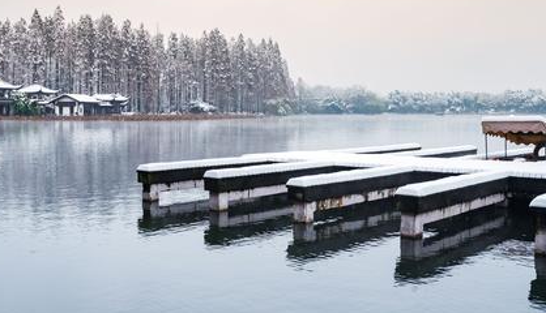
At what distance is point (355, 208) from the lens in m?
21.6

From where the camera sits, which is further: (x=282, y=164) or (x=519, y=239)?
(x=282, y=164)

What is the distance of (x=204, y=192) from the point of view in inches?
995

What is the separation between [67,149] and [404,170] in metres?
30.4

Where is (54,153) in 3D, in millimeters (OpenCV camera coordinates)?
(-13577, -206, 42617)

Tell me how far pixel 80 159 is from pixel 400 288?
2915 cm

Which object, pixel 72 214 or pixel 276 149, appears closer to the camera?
pixel 72 214

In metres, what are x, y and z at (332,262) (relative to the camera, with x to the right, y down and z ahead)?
(1.29, 2.31, 14.85)

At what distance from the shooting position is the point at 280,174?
22209mm

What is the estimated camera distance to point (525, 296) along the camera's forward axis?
12.2 meters

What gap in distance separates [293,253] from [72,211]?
8521mm

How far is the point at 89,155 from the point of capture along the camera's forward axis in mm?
41418

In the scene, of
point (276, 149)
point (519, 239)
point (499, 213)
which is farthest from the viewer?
point (276, 149)

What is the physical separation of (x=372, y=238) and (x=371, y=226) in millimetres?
1608

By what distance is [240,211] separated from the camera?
835 inches

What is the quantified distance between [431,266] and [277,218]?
6755 millimetres

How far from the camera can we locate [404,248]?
51.9ft

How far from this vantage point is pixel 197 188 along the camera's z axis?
26364 millimetres

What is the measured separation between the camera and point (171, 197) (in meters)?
24.0

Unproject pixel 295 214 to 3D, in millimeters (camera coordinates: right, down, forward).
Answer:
(622, 1576, 18524)

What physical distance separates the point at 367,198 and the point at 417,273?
6.17 metres

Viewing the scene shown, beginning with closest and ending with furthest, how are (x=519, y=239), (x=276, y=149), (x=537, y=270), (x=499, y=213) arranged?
(x=537, y=270)
(x=519, y=239)
(x=499, y=213)
(x=276, y=149)

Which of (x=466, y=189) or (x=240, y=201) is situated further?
(x=240, y=201)
